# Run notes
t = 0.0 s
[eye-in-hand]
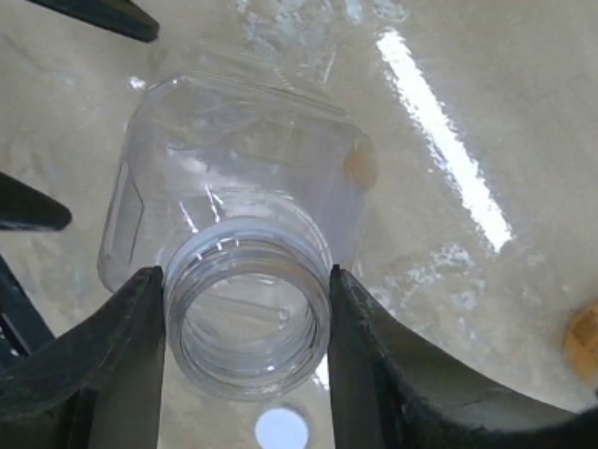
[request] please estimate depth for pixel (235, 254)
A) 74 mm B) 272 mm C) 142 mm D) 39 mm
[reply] C) 142 mm
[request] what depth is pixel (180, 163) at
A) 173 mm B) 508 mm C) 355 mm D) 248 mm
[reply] A) 173 mm
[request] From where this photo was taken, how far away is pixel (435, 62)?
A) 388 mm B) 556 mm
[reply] A) 388 mm
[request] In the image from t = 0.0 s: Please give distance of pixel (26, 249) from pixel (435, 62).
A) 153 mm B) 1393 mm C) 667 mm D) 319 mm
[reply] D) 319 mm
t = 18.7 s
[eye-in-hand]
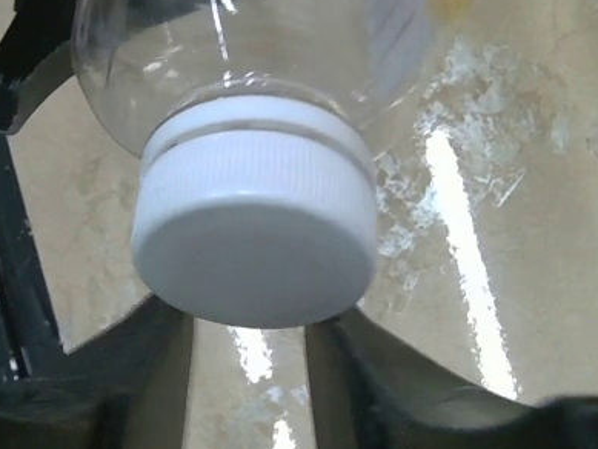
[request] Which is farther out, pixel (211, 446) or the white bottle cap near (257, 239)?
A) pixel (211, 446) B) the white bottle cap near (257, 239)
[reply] A) pixel (211, 446)
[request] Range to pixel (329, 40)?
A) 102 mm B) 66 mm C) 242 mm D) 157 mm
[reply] A) 102 mm
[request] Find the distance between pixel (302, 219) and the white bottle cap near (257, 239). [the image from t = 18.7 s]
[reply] 8 mm.
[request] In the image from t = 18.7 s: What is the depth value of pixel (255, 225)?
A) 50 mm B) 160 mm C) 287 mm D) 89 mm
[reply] D) 89 mm
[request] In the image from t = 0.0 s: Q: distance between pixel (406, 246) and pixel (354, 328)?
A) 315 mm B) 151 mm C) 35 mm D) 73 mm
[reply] A) 315 mm
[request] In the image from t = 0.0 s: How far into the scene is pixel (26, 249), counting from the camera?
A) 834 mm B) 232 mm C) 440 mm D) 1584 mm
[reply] C) 440 mm
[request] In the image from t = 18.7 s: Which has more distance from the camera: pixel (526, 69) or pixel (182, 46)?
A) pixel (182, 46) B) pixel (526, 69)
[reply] B) pixel (526, 69)
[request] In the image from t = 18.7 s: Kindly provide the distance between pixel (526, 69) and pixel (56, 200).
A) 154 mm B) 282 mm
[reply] B) 282 mm
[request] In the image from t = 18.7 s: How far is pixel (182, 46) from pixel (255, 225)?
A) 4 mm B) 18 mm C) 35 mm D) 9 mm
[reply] C) 35 mm
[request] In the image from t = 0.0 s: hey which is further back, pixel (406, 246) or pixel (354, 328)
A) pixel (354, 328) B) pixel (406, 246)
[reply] B) pixel (406, 246)
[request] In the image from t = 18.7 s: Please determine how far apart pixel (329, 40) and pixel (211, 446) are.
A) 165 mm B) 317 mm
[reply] B) 317 mm
